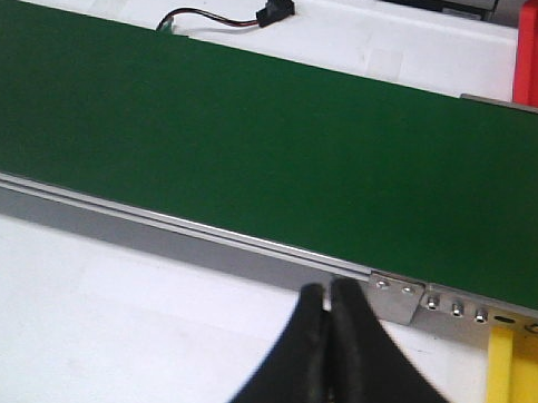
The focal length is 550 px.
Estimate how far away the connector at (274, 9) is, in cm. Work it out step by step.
True size ~ 4.0 cm
Endpoints: (256, 19), (292, 1)
Apparent size = sqrt((292 - 256)**2 + (19 - 1)**2) = 40 px
Distance from the camera = focal length * true size / apparent size = 550 * 4.0 / 40 = 55.0 cm
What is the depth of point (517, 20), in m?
0.548
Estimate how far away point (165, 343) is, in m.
0.368
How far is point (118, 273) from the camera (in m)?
0.394
